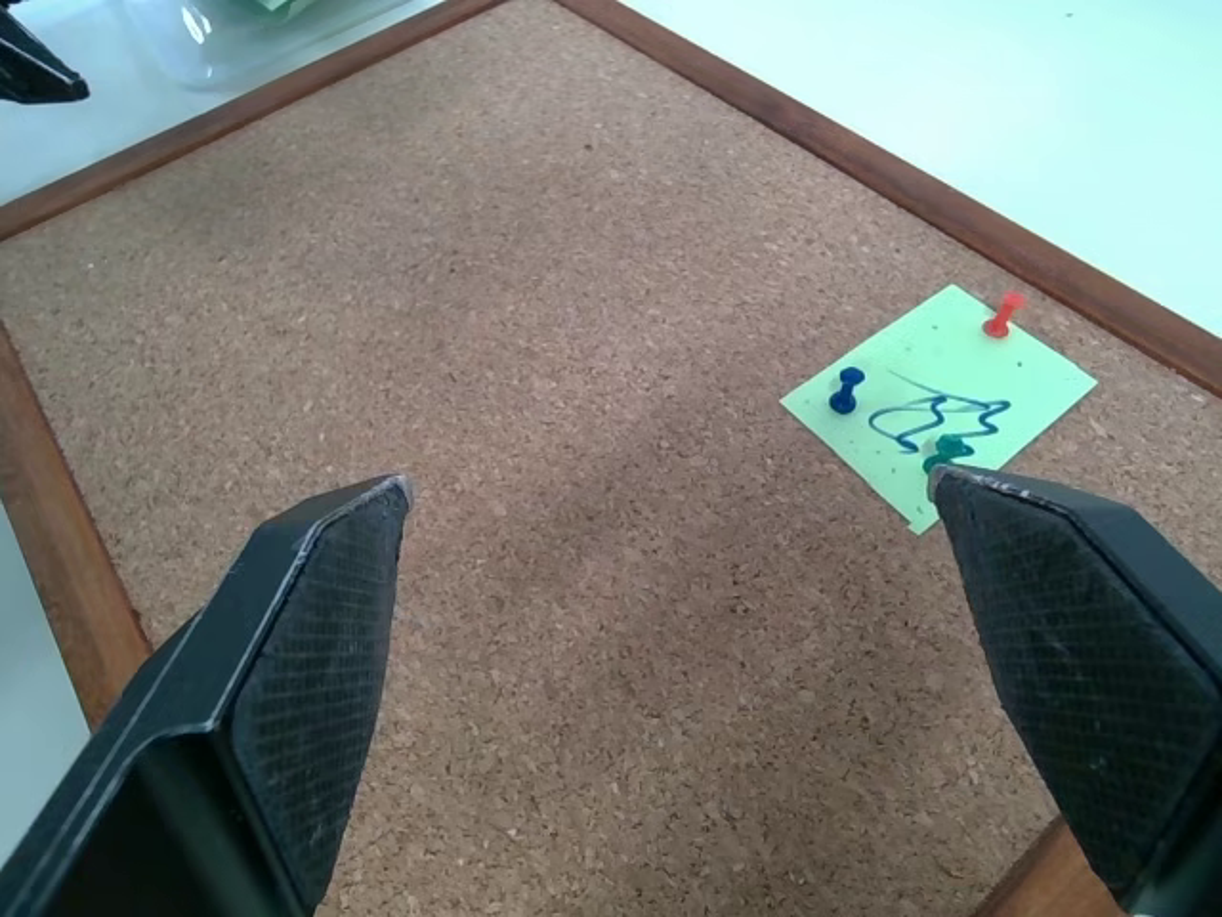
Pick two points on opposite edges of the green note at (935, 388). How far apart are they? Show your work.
Real size ≈ 5.3 cm
Opposite edges: (884, 328), (1001, 464)
Size in pixels = √((1001 - 884)² + (464 - 328)²) = 179 px
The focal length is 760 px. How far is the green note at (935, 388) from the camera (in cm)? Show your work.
Distance = focal length × real size / size in pixels = 760 × 5.3 / 179 = 22.5 cm
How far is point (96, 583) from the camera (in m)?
0.202
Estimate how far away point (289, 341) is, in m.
0.246
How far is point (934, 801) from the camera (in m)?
0.159
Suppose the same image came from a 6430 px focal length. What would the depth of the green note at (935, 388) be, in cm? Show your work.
Distance = focal length × real size / size in pixels = 6430 × 5.3 / 179 = 190.4 cm
